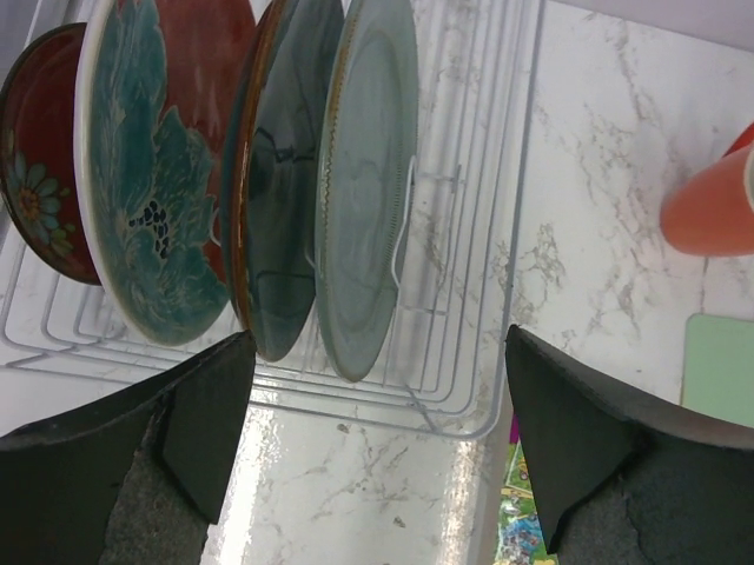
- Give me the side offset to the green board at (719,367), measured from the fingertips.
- 29.4 centimetres right.
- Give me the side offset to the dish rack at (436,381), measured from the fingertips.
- 4.5 centimetres right.
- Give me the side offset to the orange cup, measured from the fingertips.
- 25.2 centimetres right.
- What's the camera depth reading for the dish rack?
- 37.6 centimetres.
